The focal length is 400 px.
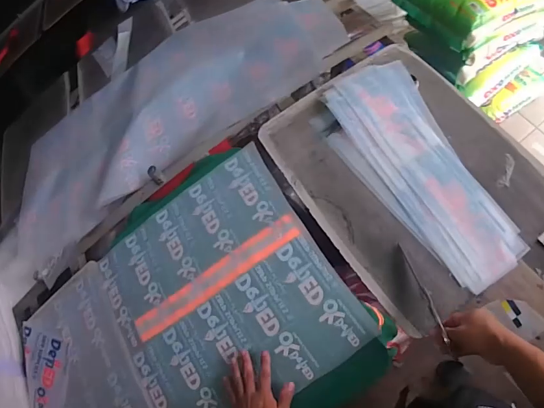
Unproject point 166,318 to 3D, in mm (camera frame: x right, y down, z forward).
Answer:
(-230, 230, 781)

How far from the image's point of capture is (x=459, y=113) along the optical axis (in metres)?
0.73

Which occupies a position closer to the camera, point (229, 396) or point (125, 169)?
point (229, 396)

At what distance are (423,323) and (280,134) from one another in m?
0.49

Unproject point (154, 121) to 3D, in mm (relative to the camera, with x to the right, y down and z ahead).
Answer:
(-316, -198, 998)

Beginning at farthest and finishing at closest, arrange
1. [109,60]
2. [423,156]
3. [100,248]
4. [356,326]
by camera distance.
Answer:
[109,60], [100,248], [423,156], [356,326]

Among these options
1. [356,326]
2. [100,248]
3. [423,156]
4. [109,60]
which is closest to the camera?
[356,326]

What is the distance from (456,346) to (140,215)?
730 millimetres

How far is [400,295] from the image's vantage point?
638 millimetres

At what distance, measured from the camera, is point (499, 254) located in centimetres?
58.7

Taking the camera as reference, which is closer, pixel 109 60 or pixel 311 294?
pixel 311 294

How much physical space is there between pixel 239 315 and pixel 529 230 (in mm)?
551

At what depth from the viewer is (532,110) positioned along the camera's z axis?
62.50 inches

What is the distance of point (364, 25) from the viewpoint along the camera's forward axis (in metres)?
0.96

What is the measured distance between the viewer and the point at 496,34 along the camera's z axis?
4.008 feet

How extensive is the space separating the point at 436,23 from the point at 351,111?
0.75 meters

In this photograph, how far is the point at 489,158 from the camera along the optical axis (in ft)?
2.21

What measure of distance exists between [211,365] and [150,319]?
0.572 feet

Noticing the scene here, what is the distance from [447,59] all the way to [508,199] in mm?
920

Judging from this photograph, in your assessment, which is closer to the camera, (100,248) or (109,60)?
(100,248)

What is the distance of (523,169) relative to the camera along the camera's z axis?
64.1 cm

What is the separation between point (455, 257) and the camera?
0.62 meters

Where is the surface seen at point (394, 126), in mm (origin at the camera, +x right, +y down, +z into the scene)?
(247, -157, 772)
